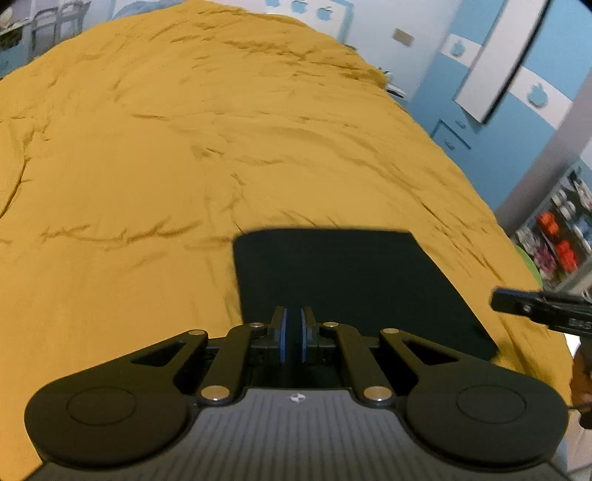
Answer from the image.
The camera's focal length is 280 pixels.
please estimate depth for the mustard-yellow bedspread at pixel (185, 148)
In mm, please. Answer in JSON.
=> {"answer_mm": 354}
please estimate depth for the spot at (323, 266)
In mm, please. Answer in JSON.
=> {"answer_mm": 238}
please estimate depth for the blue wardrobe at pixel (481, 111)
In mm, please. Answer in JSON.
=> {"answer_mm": 1257}
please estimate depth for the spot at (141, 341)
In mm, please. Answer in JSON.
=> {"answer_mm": 175}
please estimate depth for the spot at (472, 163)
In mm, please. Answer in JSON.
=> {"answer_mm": 1413}
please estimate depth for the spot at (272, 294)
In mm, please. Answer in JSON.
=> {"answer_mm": 213}
